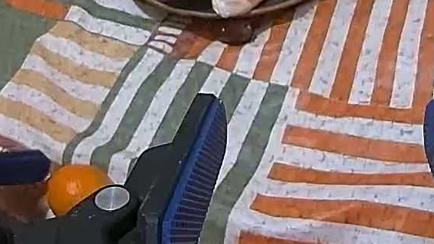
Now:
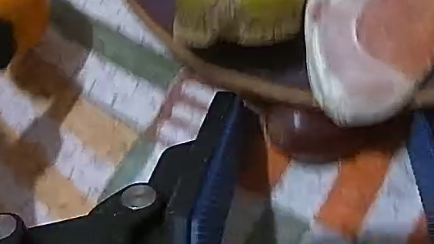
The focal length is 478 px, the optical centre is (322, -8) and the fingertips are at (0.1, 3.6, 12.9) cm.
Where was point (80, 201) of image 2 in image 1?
[110, 76]
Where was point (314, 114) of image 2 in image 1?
[215, 22]
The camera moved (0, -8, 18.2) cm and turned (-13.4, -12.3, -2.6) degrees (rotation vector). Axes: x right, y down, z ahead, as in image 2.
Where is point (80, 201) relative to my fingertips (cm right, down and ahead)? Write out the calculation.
In image 1: (110, 76)
Lens distortion: too large to triangulate
Estimated depth ≈ 11.6 cm
Right of the camera ≈ -7.0 cm
Down from the camera ≈ 6.1 cm
From the fingertips = (right, down, depth) - fingertips = (-7.0, 6.1, 11.6) - (0.1, 3.6, 12.9) = (-7.1, 2.5, -1.3) cm
Between the fingers? no
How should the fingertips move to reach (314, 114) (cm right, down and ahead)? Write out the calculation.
In image 1: (215, 22)
Lens distortion: small
Corrected for the turn = (215, 22) rotated by (13.4, 12.3, 2.6) degrees = (320, -93)
Disparity in y = -93 - 114 = -207 px
Pixels from centre = -93 - (-8) = -85 px
Depth = (focal length × move down - pixels from centre × move ahead) / disparity = (478 × (-8) - (-85) × 18.2) / (-207) = (-3824 - (-1547)) / (-207) = -2277 / (-207) = 11.0 cm
Right of the camera = (x - centre x) × depth / focal length = (314 - 322) × 11.0 / 478 = -0.2 cm
Down from the camera = (y - centre y) × depth / focal length = (114 - (-8)) × 11.0 / 478 = 2.8 cm
From the fingertips = (right, down, depth) - fingertips = (-0.2, 2.8, 11.0) - (0.1, 3.6, 12.9) = (-0.3, -0.8, -1.9) cm
Between the fingers? maybe
